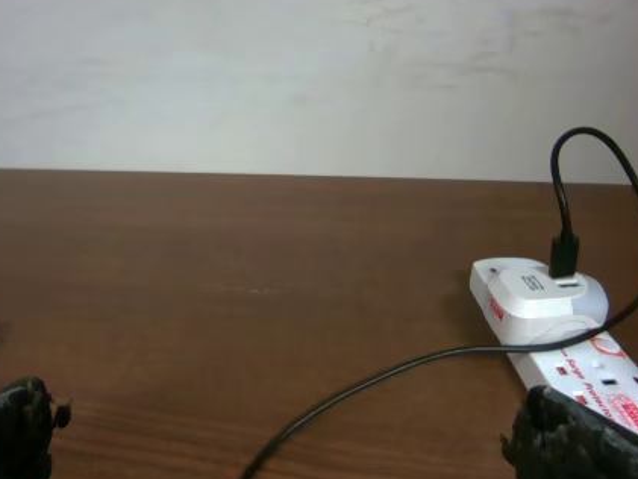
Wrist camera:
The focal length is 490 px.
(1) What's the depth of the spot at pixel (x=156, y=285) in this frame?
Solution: I'd say 430 millimeters.
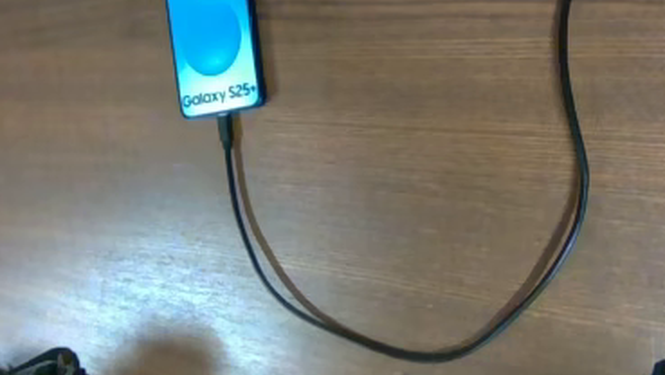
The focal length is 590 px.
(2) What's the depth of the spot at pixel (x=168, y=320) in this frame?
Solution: I'd say 485 millimeters.
